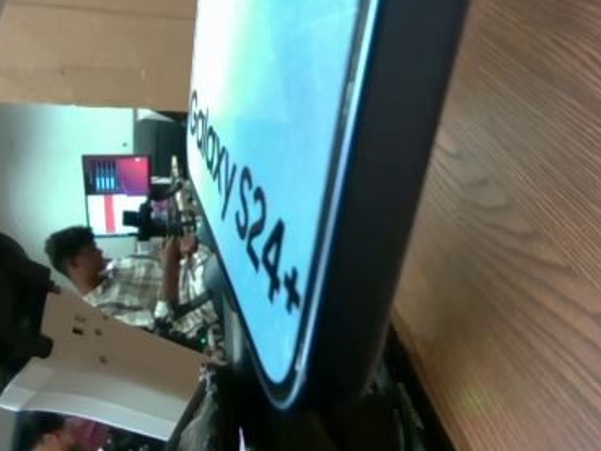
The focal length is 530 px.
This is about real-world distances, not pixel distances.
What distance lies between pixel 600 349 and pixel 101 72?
27.11 inches

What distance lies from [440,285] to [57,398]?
30.5 centimetres

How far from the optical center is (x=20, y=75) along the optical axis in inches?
28.37

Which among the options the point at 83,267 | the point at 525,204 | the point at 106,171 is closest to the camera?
the point at 525,204

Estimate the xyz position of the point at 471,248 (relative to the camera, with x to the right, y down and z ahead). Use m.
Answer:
(0.130, 0.017, 0.415)

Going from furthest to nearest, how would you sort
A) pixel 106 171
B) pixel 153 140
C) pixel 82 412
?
pixel 153 140 → pixel 106 171 → pixel 82 412

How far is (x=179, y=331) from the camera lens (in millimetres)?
1908

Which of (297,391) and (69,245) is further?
(69,245)

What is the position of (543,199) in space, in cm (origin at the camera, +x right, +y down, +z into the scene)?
(15.2, -1.7, 34.2)

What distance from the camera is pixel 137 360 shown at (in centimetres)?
32.9

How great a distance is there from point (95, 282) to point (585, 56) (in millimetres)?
2179

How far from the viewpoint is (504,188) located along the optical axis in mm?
376

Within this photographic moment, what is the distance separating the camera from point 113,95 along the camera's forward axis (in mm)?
758

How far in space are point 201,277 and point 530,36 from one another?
1.803 meters

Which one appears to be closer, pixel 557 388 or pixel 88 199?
pixel 557 388

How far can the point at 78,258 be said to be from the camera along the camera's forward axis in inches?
86.54

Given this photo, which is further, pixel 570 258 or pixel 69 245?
pixel 69 245

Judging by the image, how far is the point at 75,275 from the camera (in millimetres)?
2186

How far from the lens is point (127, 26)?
0.706m

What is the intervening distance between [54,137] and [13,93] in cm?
330.1

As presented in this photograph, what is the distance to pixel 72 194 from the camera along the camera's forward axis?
3873mm

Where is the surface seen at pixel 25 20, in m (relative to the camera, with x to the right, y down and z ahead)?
(-0.375, -0.279, 0.682)

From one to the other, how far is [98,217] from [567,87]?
290.9 cm
